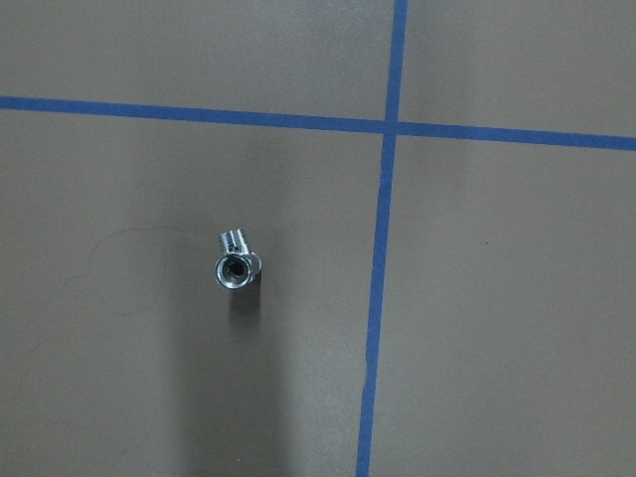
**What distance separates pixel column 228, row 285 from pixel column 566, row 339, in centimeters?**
approximately 26.5 cm

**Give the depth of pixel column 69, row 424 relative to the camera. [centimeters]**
approximately 37.4 cm

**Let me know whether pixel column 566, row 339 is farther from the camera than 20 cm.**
yes

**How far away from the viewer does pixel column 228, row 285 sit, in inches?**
approximately 12.2 in

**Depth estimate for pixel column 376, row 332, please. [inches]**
approximately 14.4 in

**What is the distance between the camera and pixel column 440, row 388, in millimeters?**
approximately 364 mm

